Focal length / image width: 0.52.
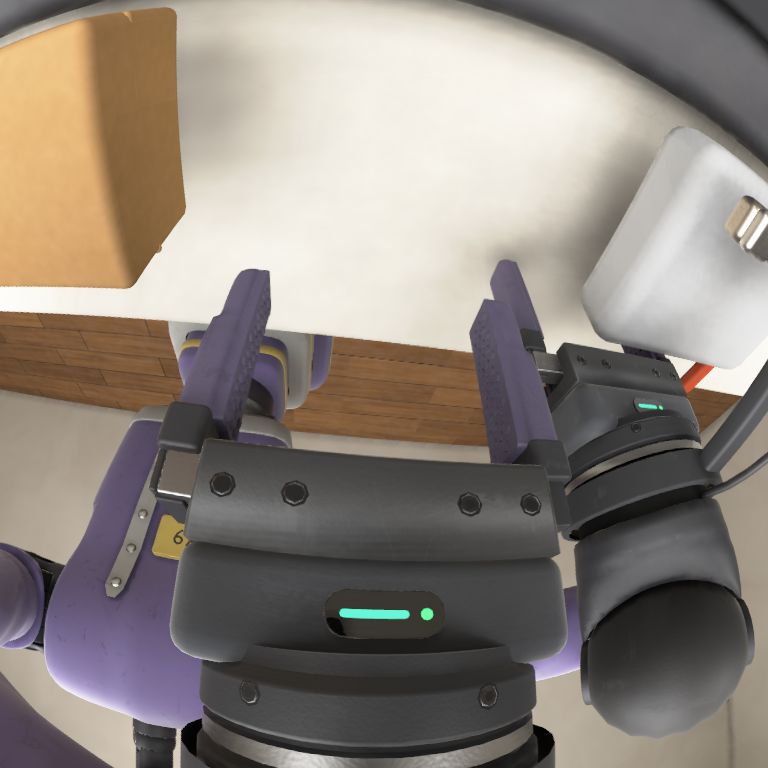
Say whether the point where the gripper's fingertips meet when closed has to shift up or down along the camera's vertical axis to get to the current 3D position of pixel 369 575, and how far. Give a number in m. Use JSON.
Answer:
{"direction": "down", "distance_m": 0.058}

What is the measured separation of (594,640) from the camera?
0.105 m

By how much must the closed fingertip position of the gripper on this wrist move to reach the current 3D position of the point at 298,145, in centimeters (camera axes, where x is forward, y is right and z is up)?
(2.9, -3.7, 8.3)

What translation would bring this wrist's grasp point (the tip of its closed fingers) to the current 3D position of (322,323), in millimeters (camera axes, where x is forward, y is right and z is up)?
(121, -37, 11)

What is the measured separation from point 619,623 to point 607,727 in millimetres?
1981

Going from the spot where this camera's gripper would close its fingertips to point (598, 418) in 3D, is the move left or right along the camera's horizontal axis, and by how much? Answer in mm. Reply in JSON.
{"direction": "right", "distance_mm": 78}

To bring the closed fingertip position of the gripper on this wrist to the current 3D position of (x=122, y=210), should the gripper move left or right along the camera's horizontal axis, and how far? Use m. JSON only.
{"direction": "left", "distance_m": 0.067}

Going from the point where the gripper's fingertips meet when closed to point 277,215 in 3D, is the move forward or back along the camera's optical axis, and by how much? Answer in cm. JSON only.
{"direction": "forward", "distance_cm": 5.9}

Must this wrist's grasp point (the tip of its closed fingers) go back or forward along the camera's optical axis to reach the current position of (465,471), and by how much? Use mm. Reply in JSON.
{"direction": "back", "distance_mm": 54}

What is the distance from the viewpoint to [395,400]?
1595 mm

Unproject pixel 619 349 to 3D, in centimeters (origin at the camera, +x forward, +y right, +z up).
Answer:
(26.6, 18.1, 2.6)

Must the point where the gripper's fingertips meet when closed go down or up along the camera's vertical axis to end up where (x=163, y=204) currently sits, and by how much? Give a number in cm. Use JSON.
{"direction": "up", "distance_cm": 3.2}

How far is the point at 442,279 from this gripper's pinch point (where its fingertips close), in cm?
10.6

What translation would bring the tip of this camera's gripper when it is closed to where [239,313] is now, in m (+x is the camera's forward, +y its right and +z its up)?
(-0.025, -0.037, -0.008)

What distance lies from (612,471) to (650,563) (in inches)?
1.37

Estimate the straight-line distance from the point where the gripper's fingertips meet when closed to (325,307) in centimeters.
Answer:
11.7

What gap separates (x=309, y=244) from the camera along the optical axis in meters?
0.201

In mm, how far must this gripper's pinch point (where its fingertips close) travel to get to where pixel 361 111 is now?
94

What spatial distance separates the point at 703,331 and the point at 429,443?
5.783 feet

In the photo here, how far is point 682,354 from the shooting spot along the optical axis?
6.12 inches
